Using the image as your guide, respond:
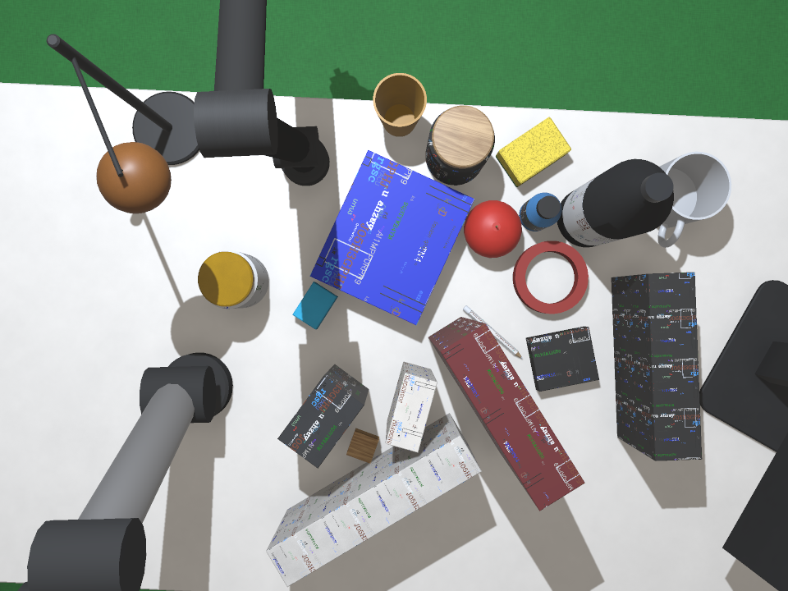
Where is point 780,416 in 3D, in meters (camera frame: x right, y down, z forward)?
(0.562, 0.176, 1.116)

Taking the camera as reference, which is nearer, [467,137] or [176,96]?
[467,137]

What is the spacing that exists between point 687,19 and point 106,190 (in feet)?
5.752

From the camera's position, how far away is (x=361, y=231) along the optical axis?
1067mm

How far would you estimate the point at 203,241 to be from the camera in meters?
1.128

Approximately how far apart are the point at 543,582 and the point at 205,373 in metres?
0.579

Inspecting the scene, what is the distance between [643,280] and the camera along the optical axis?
98.2 cm

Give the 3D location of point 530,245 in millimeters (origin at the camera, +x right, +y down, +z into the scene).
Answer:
(201, -73, 1128)

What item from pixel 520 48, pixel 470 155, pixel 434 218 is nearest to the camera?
pixel 470 155

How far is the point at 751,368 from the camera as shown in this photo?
1.116 meters

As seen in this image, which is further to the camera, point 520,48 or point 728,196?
point 520,48

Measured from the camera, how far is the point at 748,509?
999mm

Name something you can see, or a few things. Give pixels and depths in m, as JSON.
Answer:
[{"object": "sponge", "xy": [533, 152], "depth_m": 1.088}, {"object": "box", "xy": [410, 407], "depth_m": 0.948}]

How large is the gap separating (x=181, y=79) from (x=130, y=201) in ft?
4.536

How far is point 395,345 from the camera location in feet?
3.699

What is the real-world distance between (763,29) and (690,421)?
1.471m

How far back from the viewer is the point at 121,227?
1129 mm

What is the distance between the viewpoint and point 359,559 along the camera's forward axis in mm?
1126
